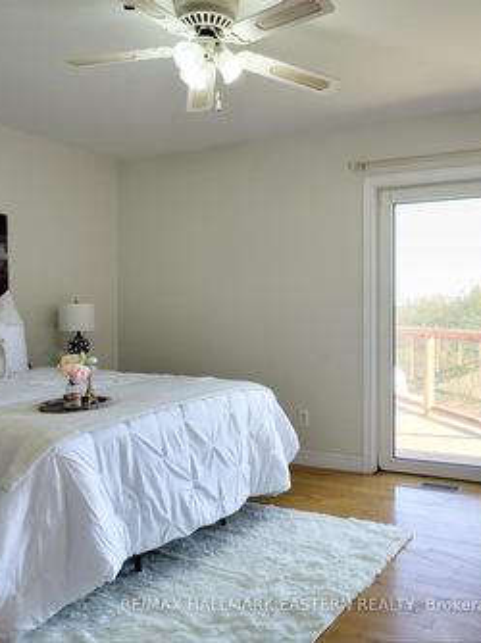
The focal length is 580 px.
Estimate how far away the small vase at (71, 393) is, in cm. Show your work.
Edge pixels: (71, 379), (71, 408)
True span ≈ 12.5 cm
Span in the image = 408 - 379 = 29 px
Distance from the camera = focal length * true span / span in the image = 580 * 12.5 / 29 = 250.0 cm
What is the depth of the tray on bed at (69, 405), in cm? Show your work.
Edge pixels: (37, 407), (107, 402)
True span ≈ 30.2 cm
Span in the image = sqrt((107 - 37)^2 + (407 - 402)^2) = 70 px
Distance from the camera = focal length * true span / span in the image = 580 * 30.2 / 70 = 250.2 cm
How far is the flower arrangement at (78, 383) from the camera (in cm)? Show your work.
Edge pixels: (72, 352), (79, 407)
True span ≈ 24.2 cm
Span in the image = sqrt((79 - 72)^2 + (407 - 352)^2) = 55 px
Distance from the camera = focal length * true span / span in the image = 580 * 24.2 / 55 = 255.2 cm
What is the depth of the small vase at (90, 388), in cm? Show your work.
Edge pixels: (88, 372), (94, 405)
True span ≈ 15.2 cm
Span in the image = sqrt((94 - 88)^2 + (405 - 372)^2) = 34 px
Distance from the camera = focal length * true span / span in the image = 580 * 15.2 / 34 = 259.3 cm
